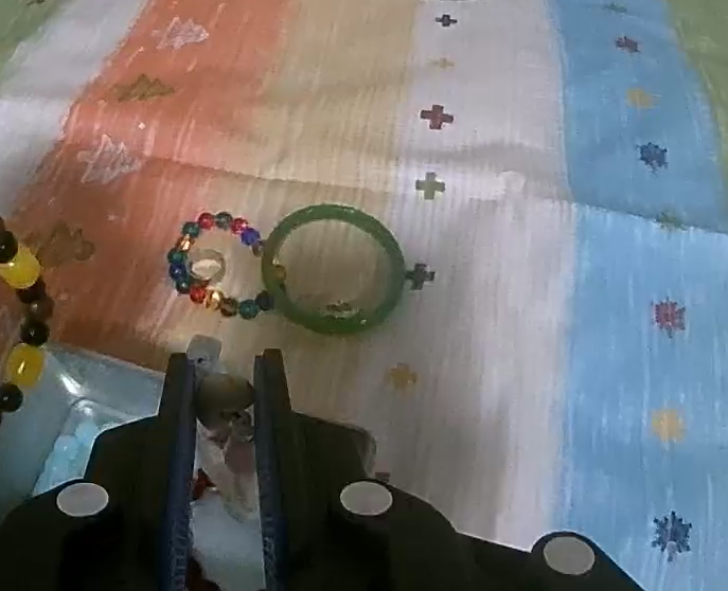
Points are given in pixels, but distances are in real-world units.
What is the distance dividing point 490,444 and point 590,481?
5.1 cm

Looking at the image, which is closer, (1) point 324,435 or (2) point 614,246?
(1) point 324,435

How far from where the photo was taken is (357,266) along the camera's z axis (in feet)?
1.10

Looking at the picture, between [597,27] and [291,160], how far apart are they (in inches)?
10.79

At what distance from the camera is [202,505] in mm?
255

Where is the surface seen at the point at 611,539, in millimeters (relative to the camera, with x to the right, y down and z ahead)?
(114, 109, 262)

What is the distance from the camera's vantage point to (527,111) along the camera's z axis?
1.307 ft

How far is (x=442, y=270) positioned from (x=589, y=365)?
0.297 ft

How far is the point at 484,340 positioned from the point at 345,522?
24.2 centimetres

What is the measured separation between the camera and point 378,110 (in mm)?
392

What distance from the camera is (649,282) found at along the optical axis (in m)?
0.33

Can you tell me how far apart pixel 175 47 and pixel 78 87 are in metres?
0.07

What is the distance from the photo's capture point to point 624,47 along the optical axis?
444 mm

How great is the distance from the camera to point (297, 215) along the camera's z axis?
34.8 cm

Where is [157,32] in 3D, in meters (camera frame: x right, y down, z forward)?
(-0.147, -0.192, 0.430)

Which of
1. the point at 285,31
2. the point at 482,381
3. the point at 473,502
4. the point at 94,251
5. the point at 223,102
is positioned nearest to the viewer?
the point at 473,502

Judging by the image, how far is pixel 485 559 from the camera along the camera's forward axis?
80 millimetres

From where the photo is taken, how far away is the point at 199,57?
41.7 cm

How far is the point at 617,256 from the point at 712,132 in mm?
151

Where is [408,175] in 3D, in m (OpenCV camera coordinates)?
(0.026, -0.067, 0.366)

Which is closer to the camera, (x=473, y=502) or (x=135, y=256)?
(x=473, y=502)

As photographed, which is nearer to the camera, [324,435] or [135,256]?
[324,435]

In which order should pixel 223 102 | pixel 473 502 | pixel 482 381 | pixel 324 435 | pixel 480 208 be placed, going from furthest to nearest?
pixel 223 102 → pixel 480 208 → pixel 482 381 → pixel 473 502 → pixel 324 435
